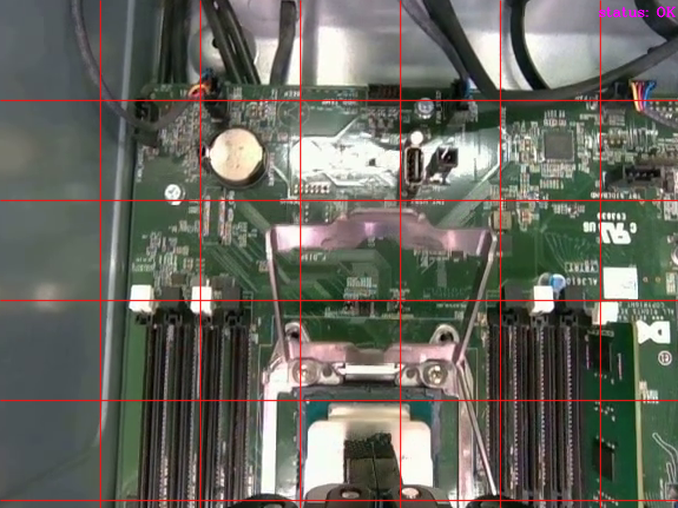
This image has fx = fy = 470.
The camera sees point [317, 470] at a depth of 6.2 in.
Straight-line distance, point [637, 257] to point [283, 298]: 5.3 in.
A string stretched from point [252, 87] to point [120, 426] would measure 5.3 in.
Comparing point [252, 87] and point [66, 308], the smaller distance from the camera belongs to point [66, 308].
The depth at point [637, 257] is 6.9 in.
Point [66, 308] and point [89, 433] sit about 1.8 in from each other.
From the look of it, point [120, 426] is 6.6 in from the camera.
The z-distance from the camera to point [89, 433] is 6.0 in.
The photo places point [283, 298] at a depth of 6.8 in.
